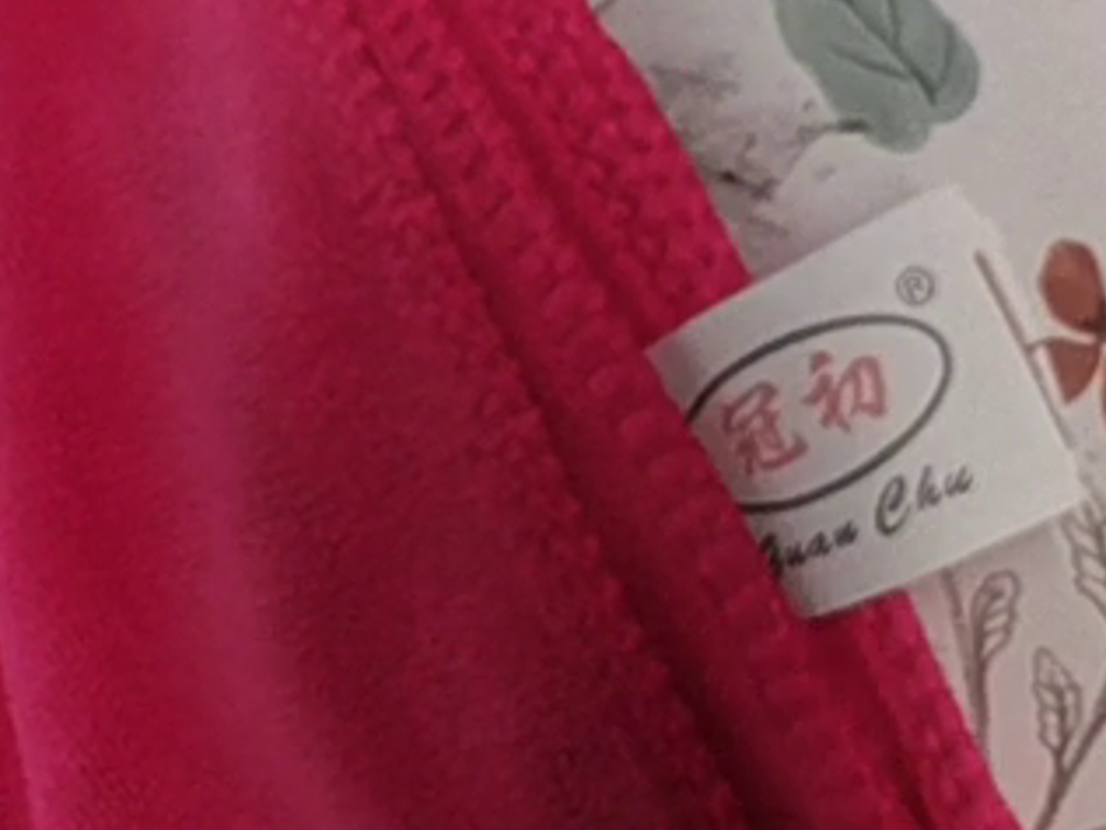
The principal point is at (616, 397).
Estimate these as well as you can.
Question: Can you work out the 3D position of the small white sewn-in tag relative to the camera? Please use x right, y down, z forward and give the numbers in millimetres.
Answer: (18, 1, 84)

